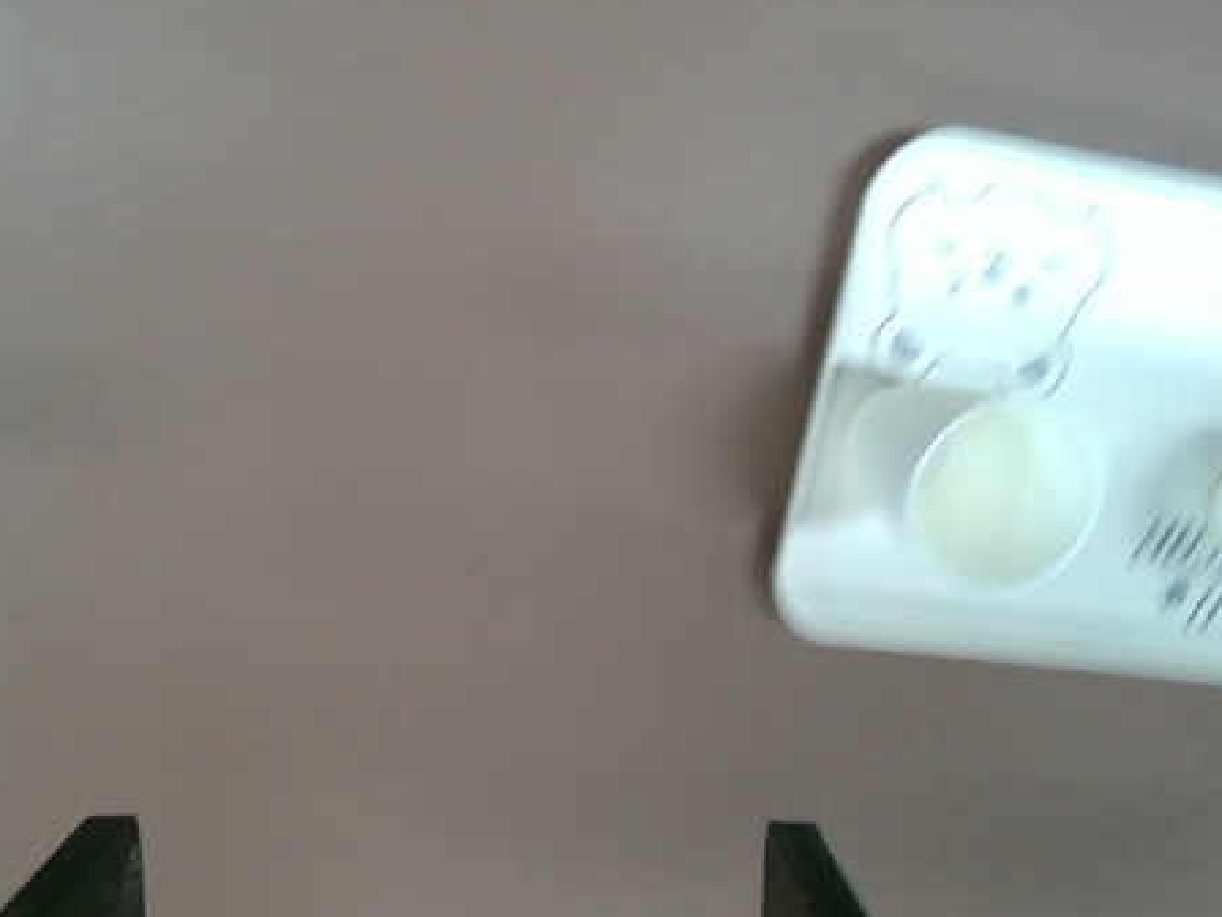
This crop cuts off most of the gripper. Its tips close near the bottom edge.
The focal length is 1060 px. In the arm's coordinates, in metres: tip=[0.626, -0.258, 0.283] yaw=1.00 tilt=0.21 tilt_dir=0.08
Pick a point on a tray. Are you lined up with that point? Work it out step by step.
Tray: pixel (1166, 246)
Where the gripper would land: (403, 458)
Offset right in the image ≈ 0.332 m
Offset up in the image ≈ 0.078 m
Image right, in the arm's axes = (cos(yaw), sin(yaw)) = (cos(1.00), sin(1.00)) = (0.540, 0.841)
Image up, in the arm's axes = (-sin(yaw), cos(yaw)) = (-0.841, 0.540)
Move = offset right * image right + offset up * image up = 0.332 * (0.540, 0.841) + 0.078 * (-0.841, 0.540) = (0.114, 0.321) m
Target = tip + move = (0.626, -0.258) + (0.114, 0.321) = (0.740, 0.063) m
Distance to move = sqrt(0.114^2 + 0.321^2) = 0.341 m
Lined up (within 0.02 m)? 0.341 >= 0.02, so no
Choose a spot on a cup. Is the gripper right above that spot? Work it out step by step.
Cup: pixel (1007, 489)
Where the gripper would land: (403, 458)
Offset right in the image ≈ 0.230 m
Offset up in the image ≈ -0.009 m
Image right, in the arm's axes = (cos(yaw), sin(yaw)) = (cos(1.00), sin(1.00)) = (0.540, 0.841)
Image up, in the arm's axes = (-sin(yaw), cos(yaw)) = (-0.841, 0.540)
Move = offset right * image right + offset up * image up = 0.230 * (0.540, 0.841) + (-0.009) * (-0.841, 0.540) = (0.132, 0.189) m
Target = tip + move = (0.626, -0.258) + (0.132, 0.189) = (0.758, -0.069) m
Distance to move = sqrt(0.132^2 + 0.189^2) = 0.231 m
Lined up (within 0.02 m)? 0.231 >= 0.02, so no
